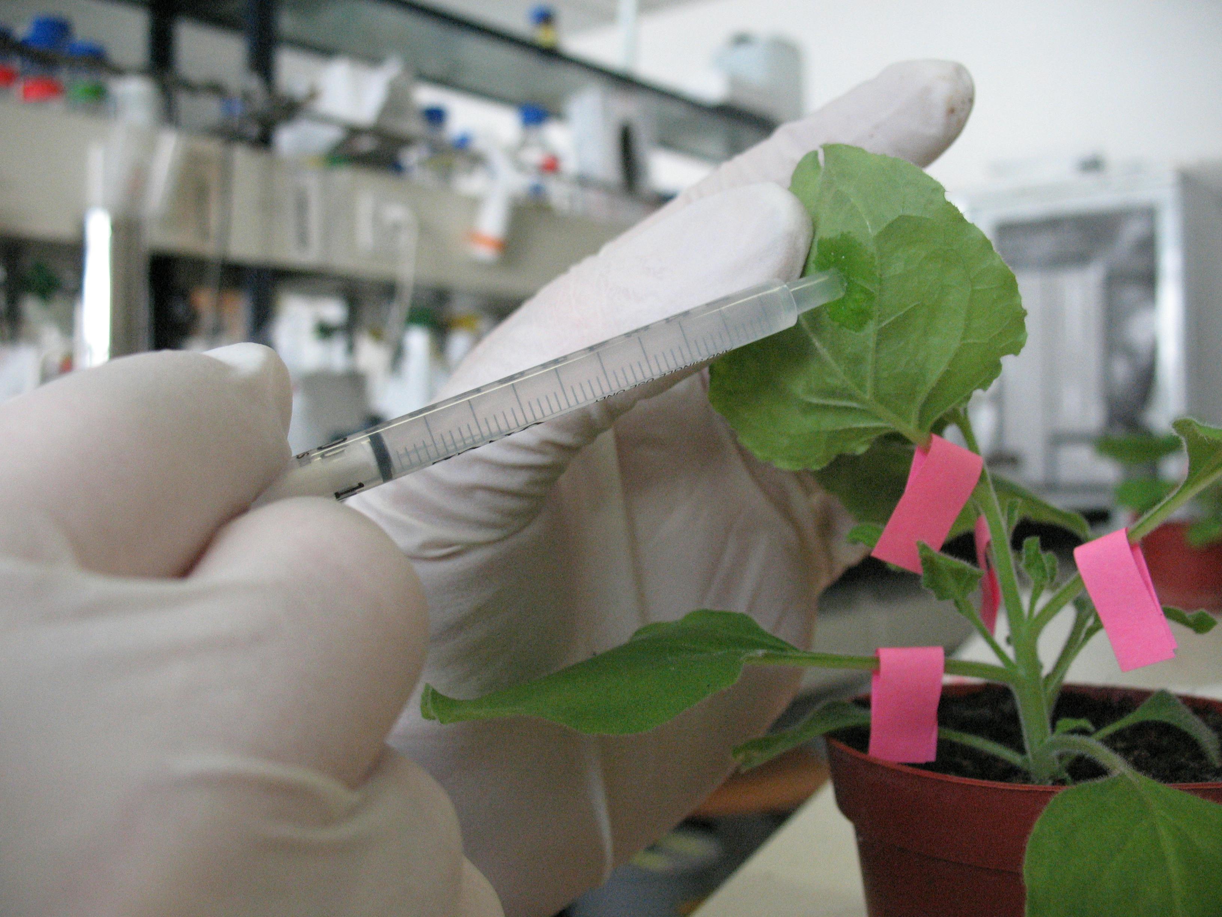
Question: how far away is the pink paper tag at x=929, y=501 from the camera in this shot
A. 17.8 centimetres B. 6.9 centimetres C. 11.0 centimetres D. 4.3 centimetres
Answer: A

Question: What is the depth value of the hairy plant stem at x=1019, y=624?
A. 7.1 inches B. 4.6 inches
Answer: A

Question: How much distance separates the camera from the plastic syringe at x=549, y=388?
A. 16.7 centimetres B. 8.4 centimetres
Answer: A

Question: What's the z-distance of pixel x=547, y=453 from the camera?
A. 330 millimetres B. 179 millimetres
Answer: B

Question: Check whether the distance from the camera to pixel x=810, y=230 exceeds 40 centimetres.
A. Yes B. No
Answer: B

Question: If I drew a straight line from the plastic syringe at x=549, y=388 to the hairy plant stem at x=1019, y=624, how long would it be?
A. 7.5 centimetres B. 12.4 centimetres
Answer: A

